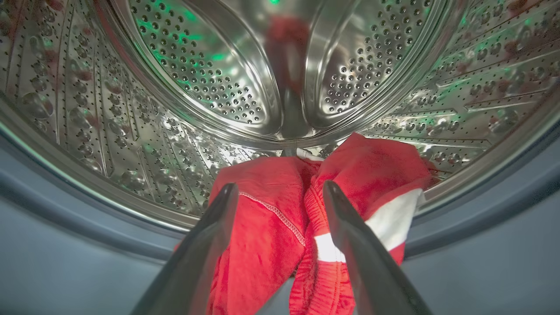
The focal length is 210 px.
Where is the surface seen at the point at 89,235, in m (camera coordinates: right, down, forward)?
(-0.135, 0.048, 0.144)

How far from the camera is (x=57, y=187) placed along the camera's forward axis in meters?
0.145

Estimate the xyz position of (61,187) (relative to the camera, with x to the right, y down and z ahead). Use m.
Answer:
(-0.160, 0.014, 0.147)

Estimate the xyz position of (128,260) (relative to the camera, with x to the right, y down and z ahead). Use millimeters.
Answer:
(-109, 67, 148)

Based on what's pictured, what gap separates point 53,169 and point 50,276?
0.255 ft

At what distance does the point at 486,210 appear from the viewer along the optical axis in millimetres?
96

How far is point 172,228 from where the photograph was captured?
0.578ft

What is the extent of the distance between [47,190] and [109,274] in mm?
75

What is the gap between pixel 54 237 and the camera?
0.128 metres

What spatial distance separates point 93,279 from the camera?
12.8 centimetres

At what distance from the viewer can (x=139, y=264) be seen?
0.494ft

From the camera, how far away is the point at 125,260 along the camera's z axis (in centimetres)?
14.7

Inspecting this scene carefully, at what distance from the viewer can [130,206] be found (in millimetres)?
170

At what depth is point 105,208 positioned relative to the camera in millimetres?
161
